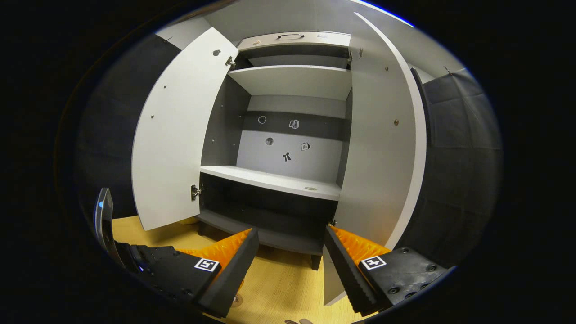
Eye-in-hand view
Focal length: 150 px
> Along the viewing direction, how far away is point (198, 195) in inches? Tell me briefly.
17.3 inches.
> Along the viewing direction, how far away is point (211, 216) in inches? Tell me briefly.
19.8 inches.
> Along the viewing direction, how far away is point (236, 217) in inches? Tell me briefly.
21.9 inches.
